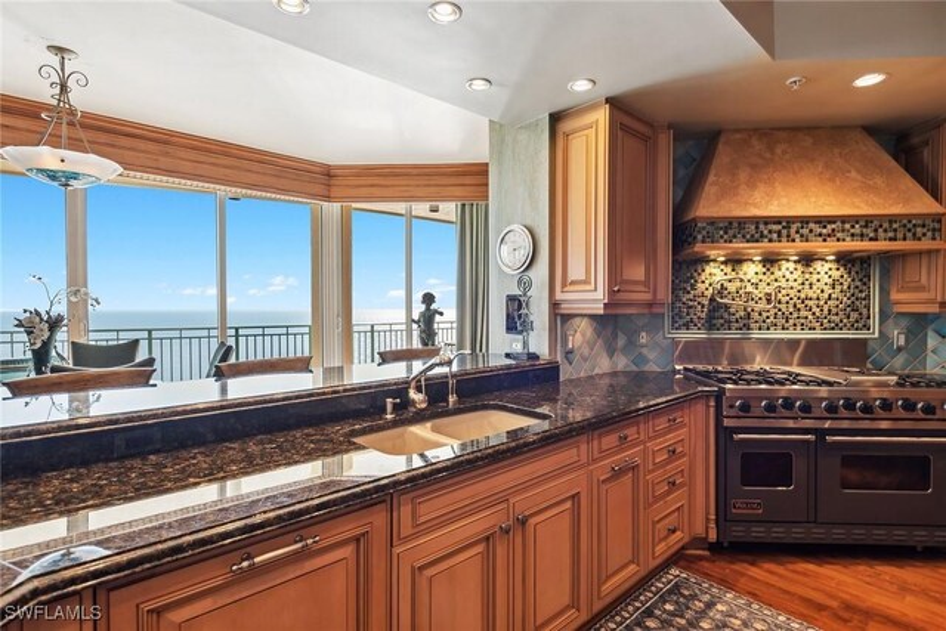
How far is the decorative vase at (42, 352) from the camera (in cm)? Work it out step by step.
Edges: (51, 332), (47, 373)
True size ≈ 27.6 cm
Size in the image = √((51 − 47)² + (373 − 332)²) = 41 px
Focal length ≈ 470 px
Depth = focal length × true size / size in the image = 470 × 27.6 / 41 = 316.4 cm
